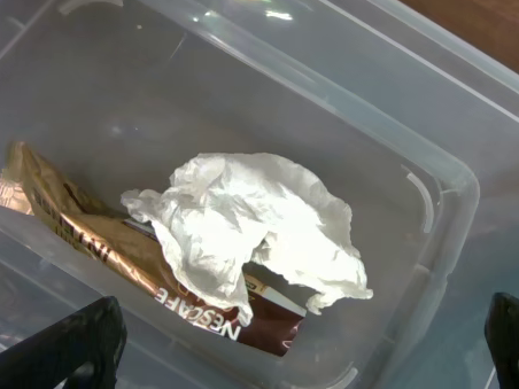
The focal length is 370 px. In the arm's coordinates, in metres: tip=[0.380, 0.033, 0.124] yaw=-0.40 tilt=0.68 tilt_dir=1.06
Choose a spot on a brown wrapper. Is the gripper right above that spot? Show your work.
Brown wrapper: at (36, 192)
Where the gripper would land: (288, 290)
Error right in the picture ≈ -0.129 m
Error up in the picture ≈ 0.048 m
Picture right, in the arm's axes = (cos(yaw), sin(yaw)) = (cos(-0.40), sin(-0.40)) = (0.921, -0.389)
Picture up, in the arm's axes = (-sin(yaw), cos(yaw)) = (0.389, 0.921)
Move = error right × picture right + error up × picture up = -0.129 × (0.921, -0.389) + 0.048 × (0.389, 0.921) = (-0.100, 0.094) m
New position = tip + move = (0.380, 0.033) + (-0.100, 0.094) = (0.280, 0.127) m
Length of the move = √((-0.100)² + 0.094²) = 0.137 m
Lined up (within 0.02 m)? 0.137 ≥ 0.02, so no
